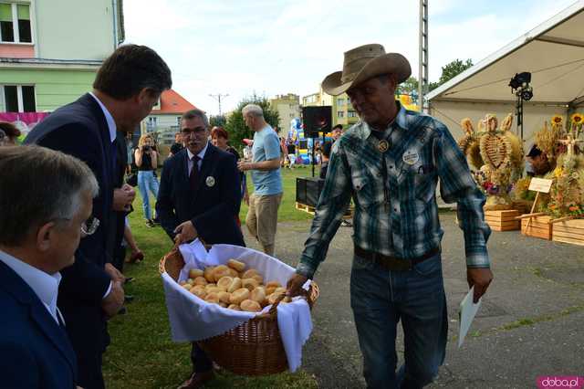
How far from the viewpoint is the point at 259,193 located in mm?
5648

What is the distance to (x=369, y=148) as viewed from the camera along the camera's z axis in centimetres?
234

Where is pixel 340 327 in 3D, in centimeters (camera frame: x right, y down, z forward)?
(45, 124, 423)

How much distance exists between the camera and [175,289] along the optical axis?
2336mm

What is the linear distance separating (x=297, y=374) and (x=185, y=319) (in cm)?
137

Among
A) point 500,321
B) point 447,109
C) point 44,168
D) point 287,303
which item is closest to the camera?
point 44,168

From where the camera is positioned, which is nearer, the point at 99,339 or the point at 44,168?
the point at 44,168

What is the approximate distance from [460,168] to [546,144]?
7397 millimetres

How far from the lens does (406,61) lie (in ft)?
7.58

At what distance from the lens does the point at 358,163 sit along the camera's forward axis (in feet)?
7.71

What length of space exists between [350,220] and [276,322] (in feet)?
26.5

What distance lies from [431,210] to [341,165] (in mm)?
518

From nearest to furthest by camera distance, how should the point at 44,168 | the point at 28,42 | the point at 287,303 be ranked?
the point at 44,168 → the point at 287,303 → the point at 28,42

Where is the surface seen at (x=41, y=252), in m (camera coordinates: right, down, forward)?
(-0.64, 0.15, 1.16)

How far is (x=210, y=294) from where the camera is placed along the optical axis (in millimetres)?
2430

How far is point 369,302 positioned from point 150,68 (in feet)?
5.07

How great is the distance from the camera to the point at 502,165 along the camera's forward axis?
885 centimetres

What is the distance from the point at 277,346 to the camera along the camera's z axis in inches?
84.4

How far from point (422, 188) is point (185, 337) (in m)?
1.43

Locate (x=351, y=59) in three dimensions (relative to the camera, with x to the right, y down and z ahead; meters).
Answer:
(0.31, -0.71, 2.39)

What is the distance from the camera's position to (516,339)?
388 cm

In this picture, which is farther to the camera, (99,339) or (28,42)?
(28,42)

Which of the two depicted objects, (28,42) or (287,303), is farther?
(28,42)
